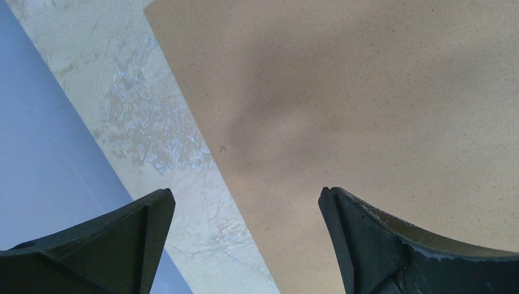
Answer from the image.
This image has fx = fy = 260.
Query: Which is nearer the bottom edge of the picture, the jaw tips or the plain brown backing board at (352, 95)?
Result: the jaw tips
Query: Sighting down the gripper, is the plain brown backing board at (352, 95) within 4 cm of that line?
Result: no
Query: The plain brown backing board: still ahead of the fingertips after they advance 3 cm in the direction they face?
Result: yes
